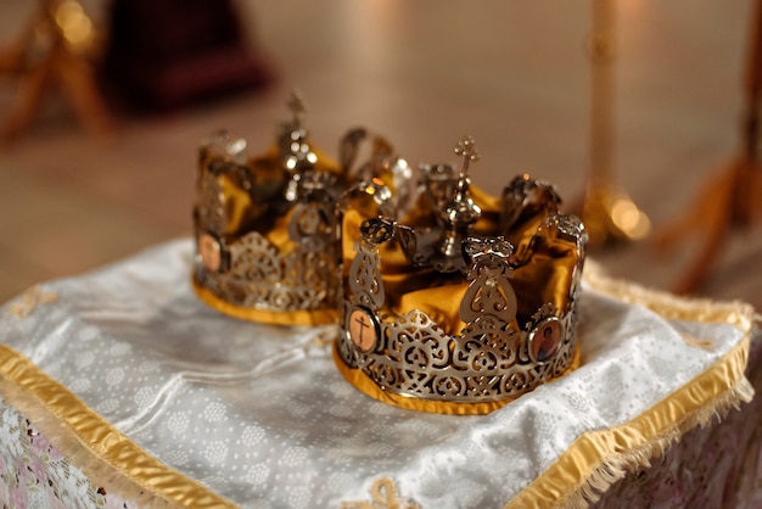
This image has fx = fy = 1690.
- How far away does the gold crown @ (459,294) sit from the point where this was shot?
- About 137 cm.
- Depth estimate for the surface at (390,425), please.
- About 136 cm.
- What is the distance between the camera and the surface at (155,370)?
- About 142 cm.
- Is the separation between the surface at (51,344) and the camera under 200 cm? Yes or no?
- Yes.
- Camera-to-surface at (380,382) range?
- About 140 cm.
- Q: distance between the gold crown @ (459,294) and the surface at (380,382)?
- About 10 cm.
